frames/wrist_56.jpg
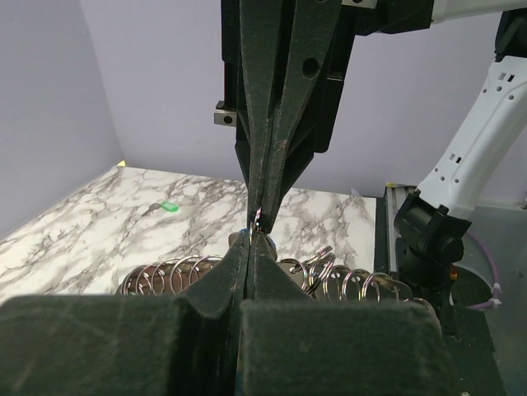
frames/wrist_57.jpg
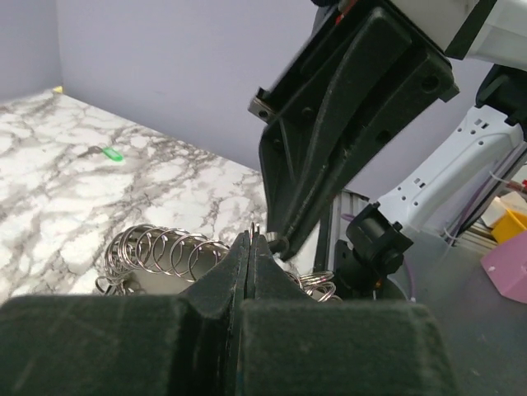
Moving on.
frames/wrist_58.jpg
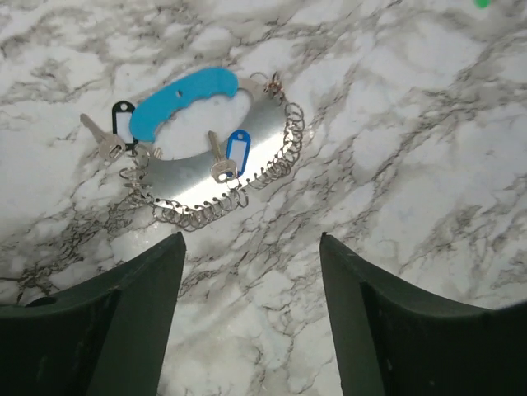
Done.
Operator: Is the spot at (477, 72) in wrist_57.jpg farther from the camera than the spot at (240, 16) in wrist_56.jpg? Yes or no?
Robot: yes
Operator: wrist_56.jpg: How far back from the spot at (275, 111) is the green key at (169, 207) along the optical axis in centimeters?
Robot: 56.8
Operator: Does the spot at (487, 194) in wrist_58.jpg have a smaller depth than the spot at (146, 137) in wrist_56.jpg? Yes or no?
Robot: yes
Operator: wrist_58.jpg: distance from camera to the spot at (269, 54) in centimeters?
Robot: 34.3
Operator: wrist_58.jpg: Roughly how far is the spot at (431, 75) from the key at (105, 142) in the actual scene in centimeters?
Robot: 37.0
